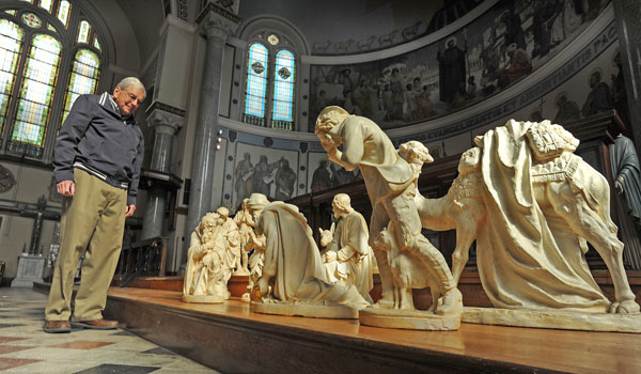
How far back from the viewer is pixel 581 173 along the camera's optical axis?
6.46 ft

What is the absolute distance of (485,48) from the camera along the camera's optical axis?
12664mm

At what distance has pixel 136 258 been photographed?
9.20m

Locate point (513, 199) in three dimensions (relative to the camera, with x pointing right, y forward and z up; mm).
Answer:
(1030, 2010, -66)

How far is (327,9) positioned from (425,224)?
53.8ft

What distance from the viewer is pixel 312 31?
16562mm

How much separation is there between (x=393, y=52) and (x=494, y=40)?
402 centimetres

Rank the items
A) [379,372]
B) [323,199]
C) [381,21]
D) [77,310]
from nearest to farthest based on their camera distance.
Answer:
[379,372], [77,310], [323,199], [381,21]

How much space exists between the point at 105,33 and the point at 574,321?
21912 millimetres

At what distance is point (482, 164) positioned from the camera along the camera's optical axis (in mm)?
2117

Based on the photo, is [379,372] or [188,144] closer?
[379,372]

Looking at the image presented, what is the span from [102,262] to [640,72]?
7628mm

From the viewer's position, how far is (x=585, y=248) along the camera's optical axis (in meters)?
2.04

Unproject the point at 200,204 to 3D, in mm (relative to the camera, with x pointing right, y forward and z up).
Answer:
(-3773, 11812, -553)

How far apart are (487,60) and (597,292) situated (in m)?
12.3

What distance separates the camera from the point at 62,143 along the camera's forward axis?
8.41 feet

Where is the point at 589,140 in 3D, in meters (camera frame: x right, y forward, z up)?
(2.89, 4.04, 0.50)

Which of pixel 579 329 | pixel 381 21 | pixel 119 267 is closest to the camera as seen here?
pixel 579 329

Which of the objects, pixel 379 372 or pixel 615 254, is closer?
pixel 379 372

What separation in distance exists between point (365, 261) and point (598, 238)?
187 cm

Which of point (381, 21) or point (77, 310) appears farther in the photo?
point (381, 21)

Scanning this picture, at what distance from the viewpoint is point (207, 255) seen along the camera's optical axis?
151 inches

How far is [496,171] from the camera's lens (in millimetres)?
2102
